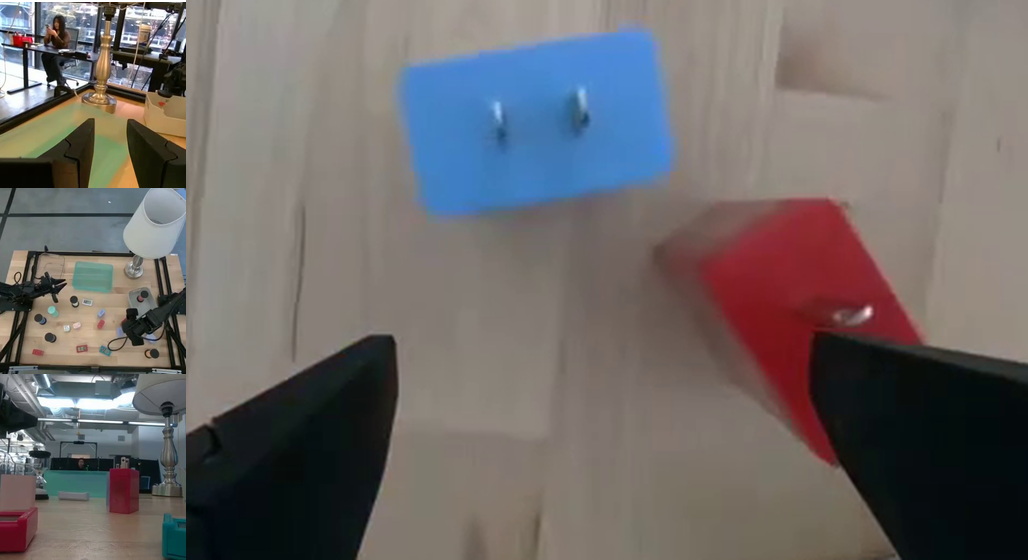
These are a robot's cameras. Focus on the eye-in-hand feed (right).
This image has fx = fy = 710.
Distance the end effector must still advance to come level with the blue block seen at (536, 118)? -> The blue block seen at (536, 118) is 2.6 cm ahead.
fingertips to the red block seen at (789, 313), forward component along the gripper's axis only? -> About 1.7 cm.
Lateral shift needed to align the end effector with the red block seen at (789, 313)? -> Probably 3.2 cm right.
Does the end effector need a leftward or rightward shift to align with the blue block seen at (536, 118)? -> My answer: left.
